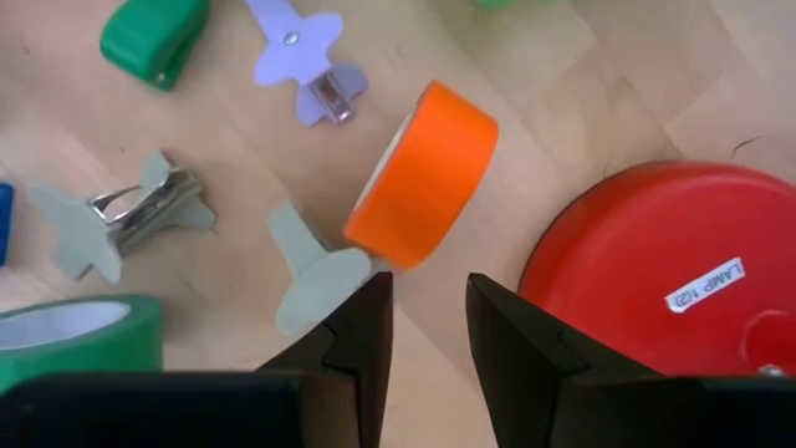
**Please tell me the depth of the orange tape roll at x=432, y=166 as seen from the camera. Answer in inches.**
4in

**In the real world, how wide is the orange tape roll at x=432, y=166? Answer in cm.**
3cm

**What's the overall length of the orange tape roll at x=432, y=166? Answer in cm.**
5cm

